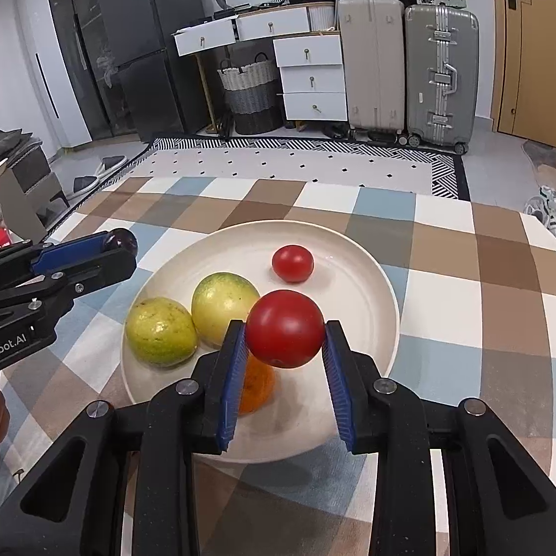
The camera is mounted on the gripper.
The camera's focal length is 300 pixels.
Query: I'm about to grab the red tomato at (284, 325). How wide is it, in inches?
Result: approximately 1.2 inches
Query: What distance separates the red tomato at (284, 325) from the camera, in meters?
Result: approximately 0.105 meters
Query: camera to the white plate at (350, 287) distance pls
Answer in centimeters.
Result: approximately 22.4 centimeters
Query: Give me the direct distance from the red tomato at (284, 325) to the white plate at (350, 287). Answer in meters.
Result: approximately 0.128 meters
